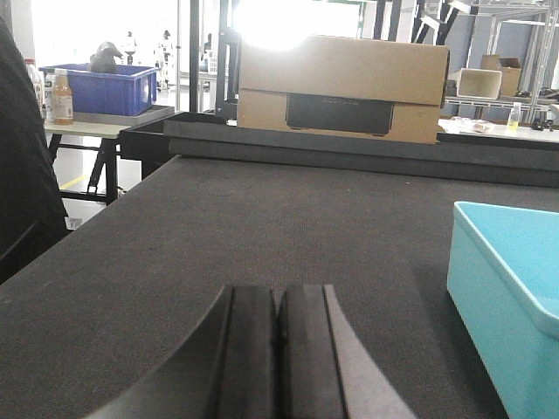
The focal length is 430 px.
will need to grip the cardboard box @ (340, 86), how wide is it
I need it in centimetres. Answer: 22.3 centimetres.
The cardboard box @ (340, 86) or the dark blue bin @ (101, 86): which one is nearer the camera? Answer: The cardboard box.
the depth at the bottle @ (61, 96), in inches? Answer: 65.4 inches.
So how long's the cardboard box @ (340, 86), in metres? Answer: 0.482 metres.
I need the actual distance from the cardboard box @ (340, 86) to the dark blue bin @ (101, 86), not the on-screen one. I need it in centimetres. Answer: 115.6 centimetres.
